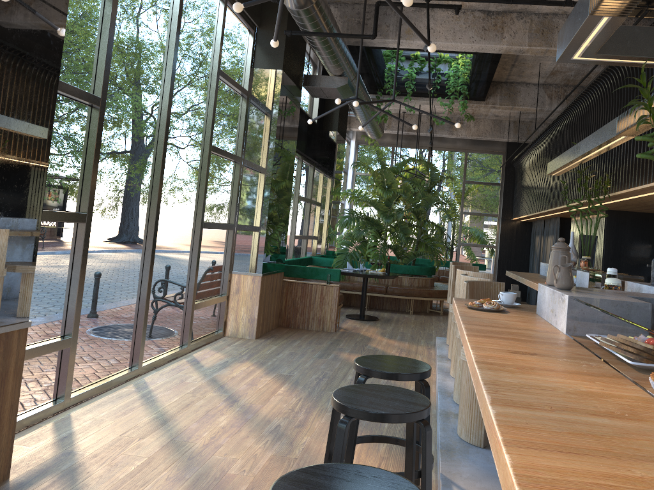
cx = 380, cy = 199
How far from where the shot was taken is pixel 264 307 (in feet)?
23.0

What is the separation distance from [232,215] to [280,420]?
130 inches

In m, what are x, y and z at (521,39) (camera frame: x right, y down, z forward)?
(1.84, -2.10, 7.43)

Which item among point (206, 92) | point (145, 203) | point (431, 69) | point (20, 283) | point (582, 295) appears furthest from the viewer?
point (431, 69)

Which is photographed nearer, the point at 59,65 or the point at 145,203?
the point at 59,65

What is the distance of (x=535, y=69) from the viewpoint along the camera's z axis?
9780 millimetres

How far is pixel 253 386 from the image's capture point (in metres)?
4.80

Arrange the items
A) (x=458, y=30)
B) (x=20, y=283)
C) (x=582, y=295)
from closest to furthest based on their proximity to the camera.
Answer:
(x=582, y=295) < (x=20, y=283) < (x=458, y=30)

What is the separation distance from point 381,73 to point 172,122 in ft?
17.1

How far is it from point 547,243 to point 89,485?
34.8 feet

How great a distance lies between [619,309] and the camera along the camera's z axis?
183 centimetres

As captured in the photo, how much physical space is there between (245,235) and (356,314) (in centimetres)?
318

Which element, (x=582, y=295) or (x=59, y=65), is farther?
(x=59, y=65)

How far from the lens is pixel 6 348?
2.74 m

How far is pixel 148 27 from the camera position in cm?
462

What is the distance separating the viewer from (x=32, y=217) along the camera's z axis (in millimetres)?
2850

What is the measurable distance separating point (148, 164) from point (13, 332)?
7.34ft

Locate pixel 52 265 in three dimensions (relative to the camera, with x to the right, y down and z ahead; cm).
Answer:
(-214, 43, 368)

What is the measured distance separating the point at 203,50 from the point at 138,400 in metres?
3.35

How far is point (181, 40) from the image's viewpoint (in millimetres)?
5211

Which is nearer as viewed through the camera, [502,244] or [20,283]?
[20,283]

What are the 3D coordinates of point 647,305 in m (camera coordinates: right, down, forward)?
(0.98, 0.39, 2.08)

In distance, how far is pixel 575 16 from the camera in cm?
249
